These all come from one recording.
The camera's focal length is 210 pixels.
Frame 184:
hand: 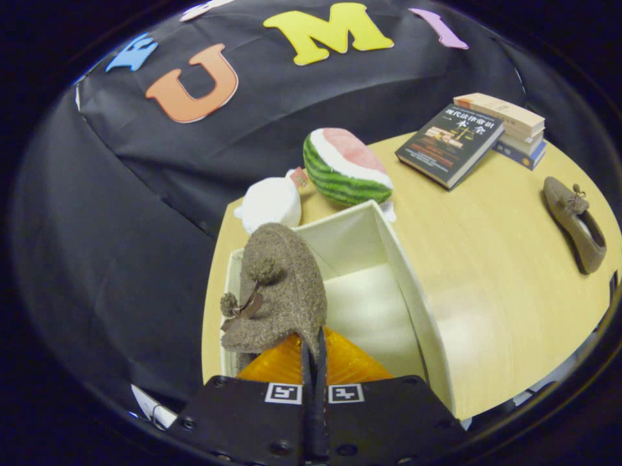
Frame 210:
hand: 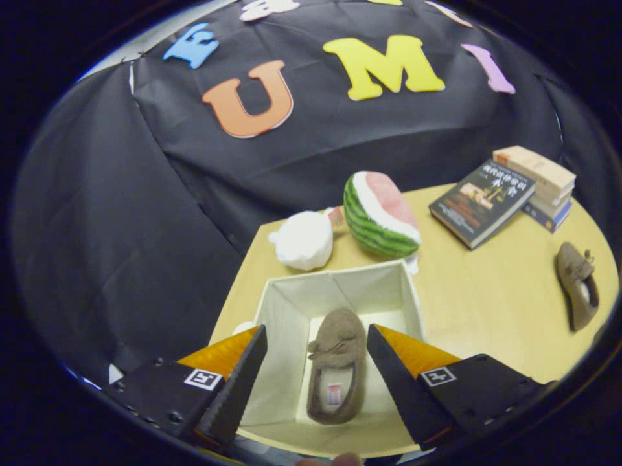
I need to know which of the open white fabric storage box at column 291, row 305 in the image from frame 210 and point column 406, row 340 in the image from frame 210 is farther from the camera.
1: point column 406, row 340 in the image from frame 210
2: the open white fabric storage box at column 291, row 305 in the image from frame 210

2

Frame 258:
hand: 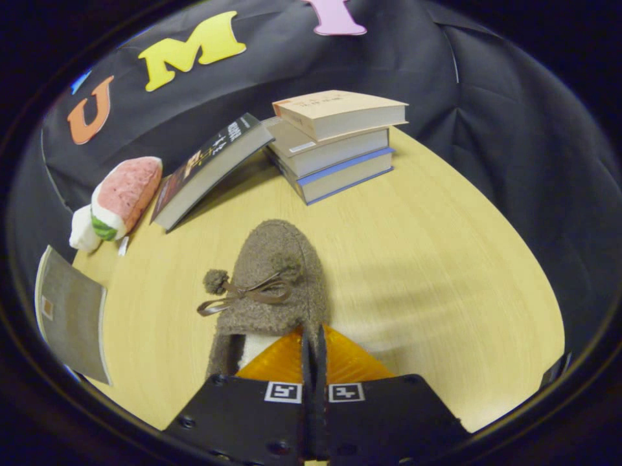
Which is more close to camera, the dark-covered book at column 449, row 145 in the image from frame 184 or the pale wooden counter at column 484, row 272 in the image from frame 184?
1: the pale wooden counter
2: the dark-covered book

1

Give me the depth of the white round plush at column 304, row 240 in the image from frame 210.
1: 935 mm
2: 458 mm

2

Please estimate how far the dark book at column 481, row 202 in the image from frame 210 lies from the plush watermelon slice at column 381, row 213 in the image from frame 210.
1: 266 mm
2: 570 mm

1

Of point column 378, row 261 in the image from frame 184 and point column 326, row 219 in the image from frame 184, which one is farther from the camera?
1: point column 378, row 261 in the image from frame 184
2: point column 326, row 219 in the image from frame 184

1

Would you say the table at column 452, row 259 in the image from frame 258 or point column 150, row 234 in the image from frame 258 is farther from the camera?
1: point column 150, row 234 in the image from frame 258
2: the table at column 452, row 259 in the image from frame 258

1

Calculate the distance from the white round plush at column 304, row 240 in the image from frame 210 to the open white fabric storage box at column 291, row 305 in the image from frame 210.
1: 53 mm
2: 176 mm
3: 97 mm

2

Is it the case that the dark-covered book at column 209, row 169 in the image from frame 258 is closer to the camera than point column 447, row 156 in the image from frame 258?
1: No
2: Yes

2

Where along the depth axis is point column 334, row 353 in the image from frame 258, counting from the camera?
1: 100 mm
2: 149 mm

1

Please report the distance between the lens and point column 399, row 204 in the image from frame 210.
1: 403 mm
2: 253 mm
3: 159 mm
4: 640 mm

1

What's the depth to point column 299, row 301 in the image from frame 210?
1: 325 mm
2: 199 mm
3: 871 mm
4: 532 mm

1

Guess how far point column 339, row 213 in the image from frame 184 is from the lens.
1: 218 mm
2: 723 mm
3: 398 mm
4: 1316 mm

1

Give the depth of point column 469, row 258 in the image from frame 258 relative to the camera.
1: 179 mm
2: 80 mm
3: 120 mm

1

